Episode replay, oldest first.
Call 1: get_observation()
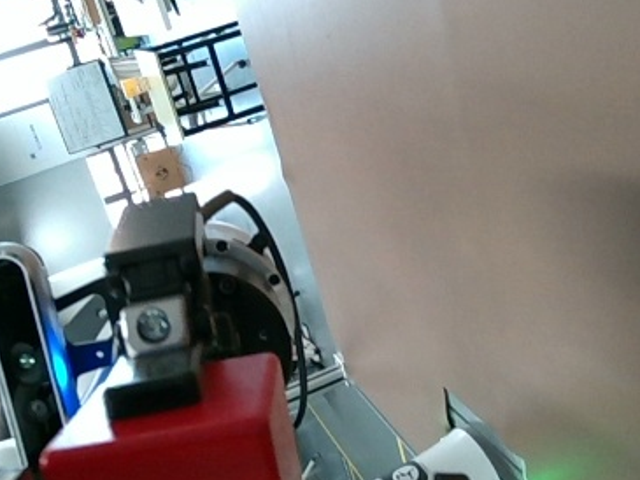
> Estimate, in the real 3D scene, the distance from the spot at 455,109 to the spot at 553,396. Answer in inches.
12
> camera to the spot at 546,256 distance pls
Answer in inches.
25
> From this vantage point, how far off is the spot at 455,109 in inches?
27
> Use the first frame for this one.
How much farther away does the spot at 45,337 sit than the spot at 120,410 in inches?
5
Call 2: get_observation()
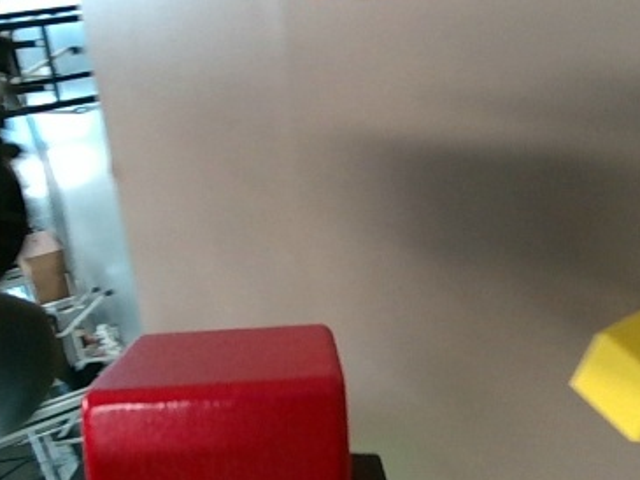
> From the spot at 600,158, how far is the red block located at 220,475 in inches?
14
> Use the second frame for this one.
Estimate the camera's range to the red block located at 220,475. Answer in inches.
5
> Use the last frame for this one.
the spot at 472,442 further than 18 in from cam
Yes
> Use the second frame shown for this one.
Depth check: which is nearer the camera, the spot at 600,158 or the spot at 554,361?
spot at 600,158
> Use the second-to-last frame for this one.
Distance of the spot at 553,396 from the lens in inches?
28
